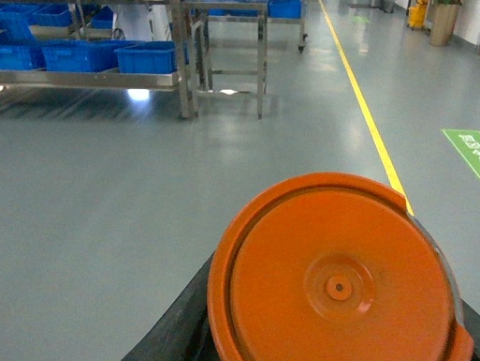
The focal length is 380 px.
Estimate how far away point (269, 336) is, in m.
0.07
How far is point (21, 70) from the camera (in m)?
2.34
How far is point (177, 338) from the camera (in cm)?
6.7
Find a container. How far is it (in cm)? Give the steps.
Location: (333, 290)
Opposite edges: (209, 281), (454, 281)
Span in pixels = 454 - 209 = 245 px
Physical span ≈ 4.6 cm
Distance = focal length * physical span / span in pixels = 380 * 4.6 / 245 = 7.1 cm
